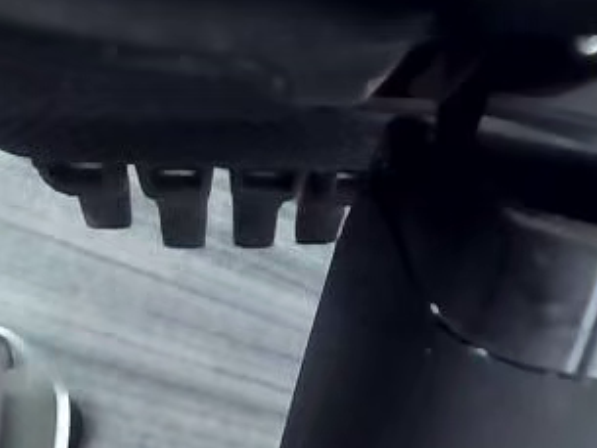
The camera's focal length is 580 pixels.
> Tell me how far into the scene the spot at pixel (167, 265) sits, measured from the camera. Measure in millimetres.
525 mm.
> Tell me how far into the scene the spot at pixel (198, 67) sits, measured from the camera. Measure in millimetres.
52 mm.
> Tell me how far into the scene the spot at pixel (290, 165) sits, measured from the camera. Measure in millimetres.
102 mm.
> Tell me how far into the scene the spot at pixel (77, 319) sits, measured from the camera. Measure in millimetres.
469 mm.
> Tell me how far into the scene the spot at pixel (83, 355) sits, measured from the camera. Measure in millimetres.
460 mm.
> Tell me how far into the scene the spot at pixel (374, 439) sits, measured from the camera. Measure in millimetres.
45 mm.
